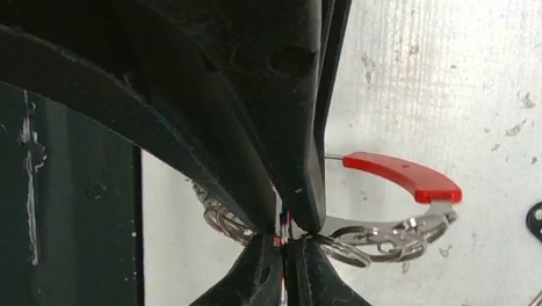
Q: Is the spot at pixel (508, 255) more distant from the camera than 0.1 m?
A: Yes.
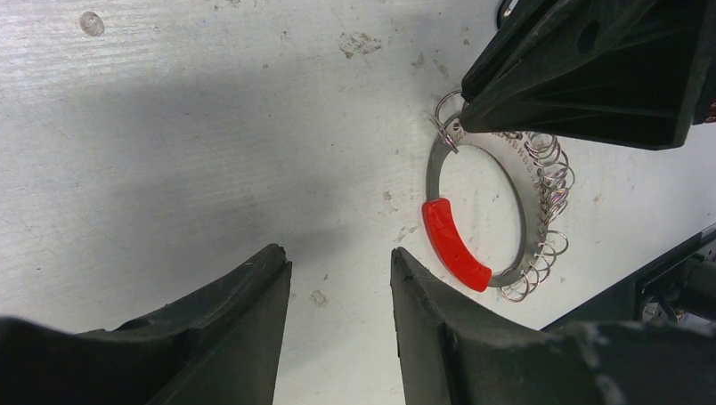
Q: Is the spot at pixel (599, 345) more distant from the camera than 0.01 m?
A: Yes.
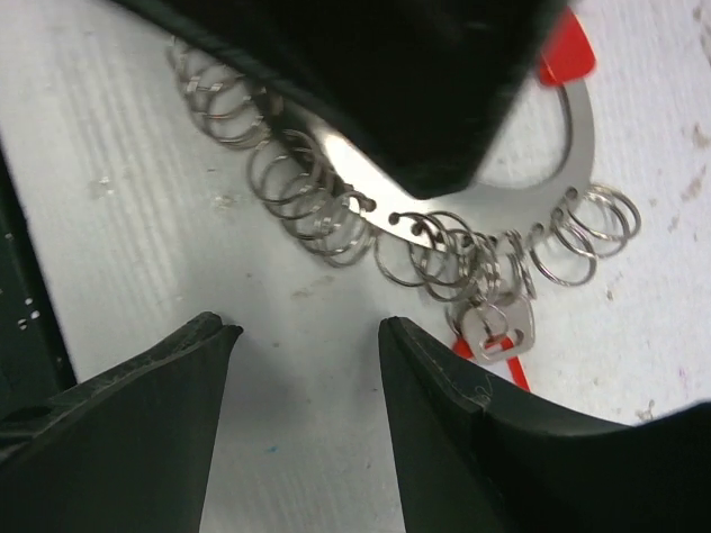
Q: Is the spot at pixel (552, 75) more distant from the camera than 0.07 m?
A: Yes.
